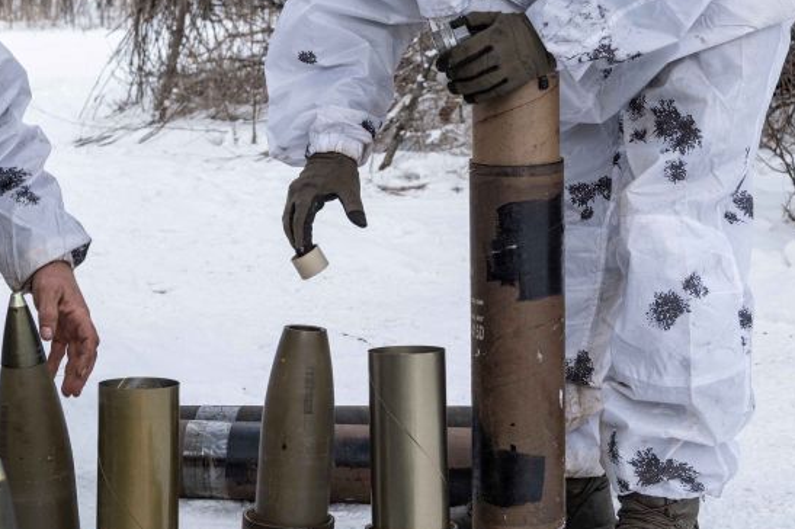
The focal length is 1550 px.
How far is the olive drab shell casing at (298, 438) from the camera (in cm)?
266.2
